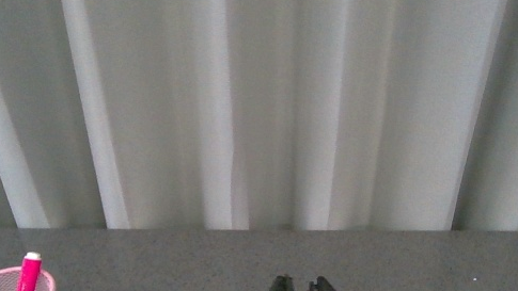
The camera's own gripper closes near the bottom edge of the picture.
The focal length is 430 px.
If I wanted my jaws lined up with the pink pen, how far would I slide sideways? 21.4 cm left.
